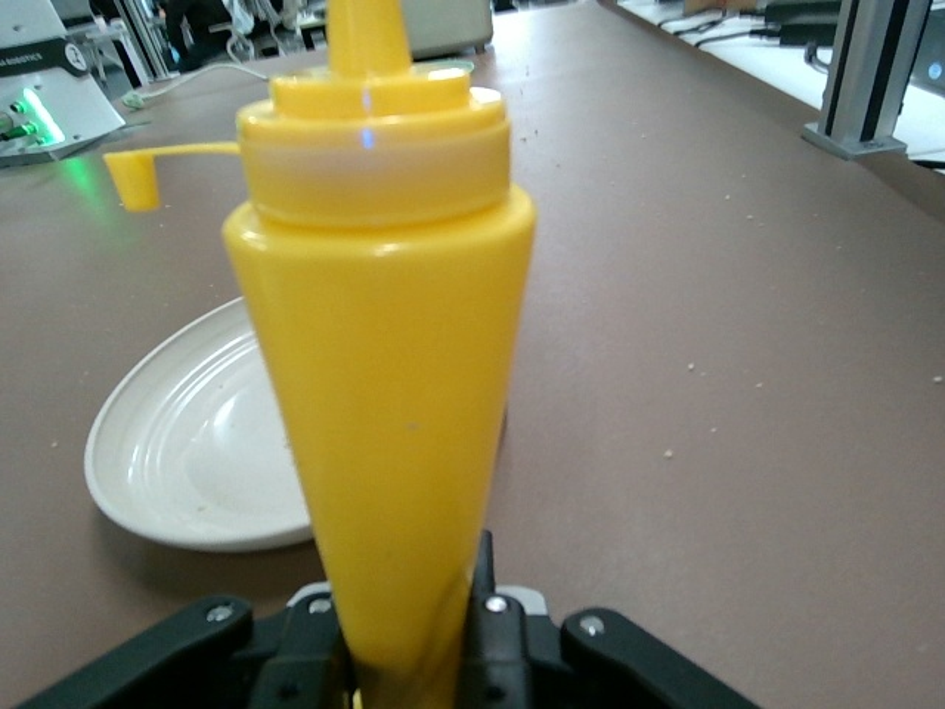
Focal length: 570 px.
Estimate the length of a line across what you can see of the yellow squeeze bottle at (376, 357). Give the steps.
True size ≈ 3.3 cm
Opposite edges: (275, 387), (517, 316)
Size in pixels = √((517 − 275)² + (387 − 316)²) = 252 px
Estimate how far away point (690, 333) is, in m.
0.290
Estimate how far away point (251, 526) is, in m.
0.216
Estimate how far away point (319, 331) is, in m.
0.066
